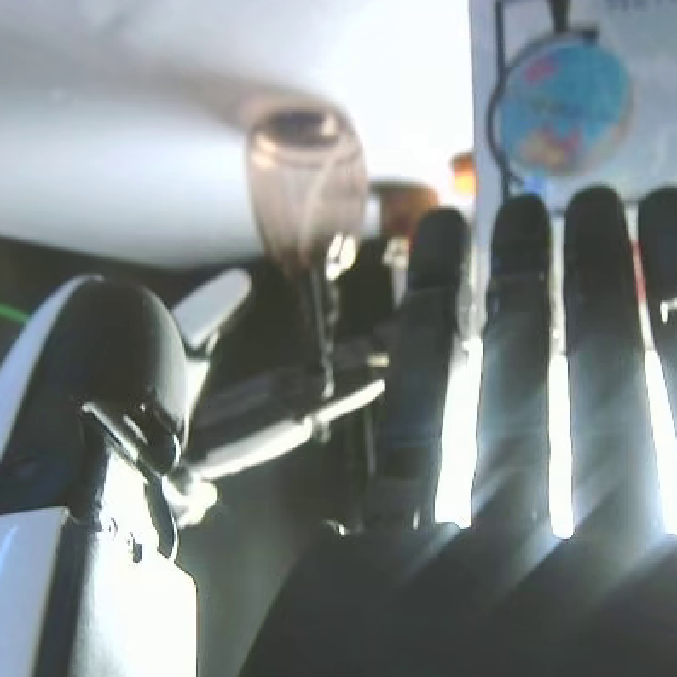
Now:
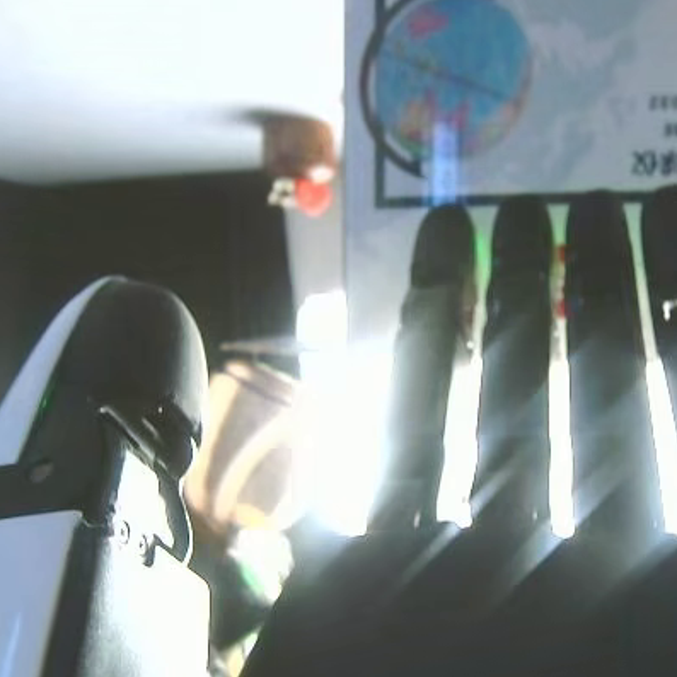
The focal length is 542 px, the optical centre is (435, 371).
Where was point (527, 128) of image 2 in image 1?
[634, 143]
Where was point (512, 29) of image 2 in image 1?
[614, 66]
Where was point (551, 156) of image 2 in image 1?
[657, 163]
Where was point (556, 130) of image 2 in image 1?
[660, 141]
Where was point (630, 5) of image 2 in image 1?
out of view
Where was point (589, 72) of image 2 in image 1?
out of view
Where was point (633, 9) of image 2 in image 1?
out of view
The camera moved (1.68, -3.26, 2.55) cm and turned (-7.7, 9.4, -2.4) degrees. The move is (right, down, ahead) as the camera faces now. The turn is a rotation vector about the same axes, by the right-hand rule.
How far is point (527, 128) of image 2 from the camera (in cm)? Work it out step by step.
Match in image 1: (634, 143)
Lens distortion: small
Without the rotation = (634, 143) rotated by (7.7, -9.4, 2.4) degrees = (558, 72)
Parallax in y = 72 − 128 = -56 px
Pixels from centre = 72 − 371 = -299 px
Depth = (focal length × move down − pixels from centre × move ahead) ÷ parallax = (542 × (-3.26) − (-299) × 2.55) ÷ (-56) = (-1766.92 − (-762.45)) ÷ (-56) = -1004.47 ÷ (-56) = 17.9 cm
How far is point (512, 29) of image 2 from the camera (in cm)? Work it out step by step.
Match in image 1: (614, 66)
Lens distortion: too large to triangulate
Depth ≈ 16.9 cm
